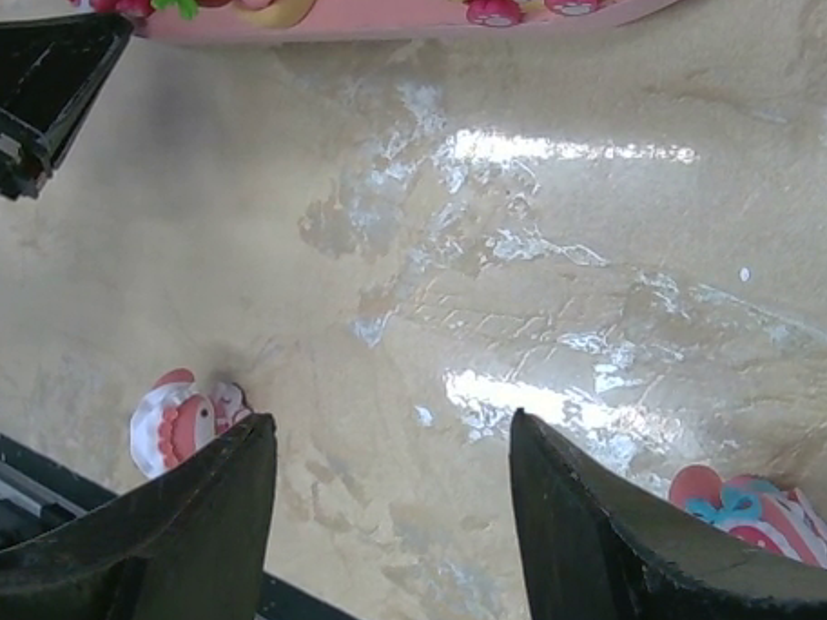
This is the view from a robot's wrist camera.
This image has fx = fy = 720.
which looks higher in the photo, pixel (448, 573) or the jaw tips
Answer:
the jaw tips
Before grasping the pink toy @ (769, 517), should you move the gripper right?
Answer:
yes
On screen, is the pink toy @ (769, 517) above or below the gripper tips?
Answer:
below
